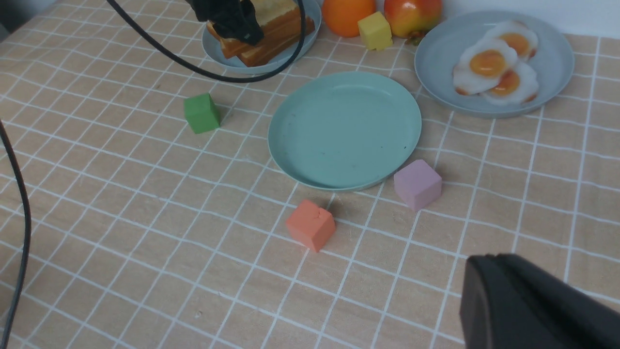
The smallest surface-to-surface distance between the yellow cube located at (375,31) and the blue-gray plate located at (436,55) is 4.2cm.
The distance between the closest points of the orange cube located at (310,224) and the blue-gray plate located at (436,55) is 19.8cm.
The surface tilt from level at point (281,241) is 0 degrees.
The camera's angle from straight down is 37 degrees.
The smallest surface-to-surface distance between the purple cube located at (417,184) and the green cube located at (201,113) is 25.9cm.
